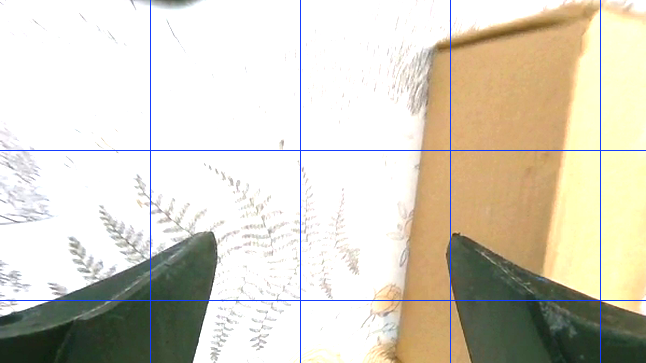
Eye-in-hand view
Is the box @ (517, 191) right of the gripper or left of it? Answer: Right.
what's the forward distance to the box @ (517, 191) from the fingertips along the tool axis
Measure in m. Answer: 0.021m.
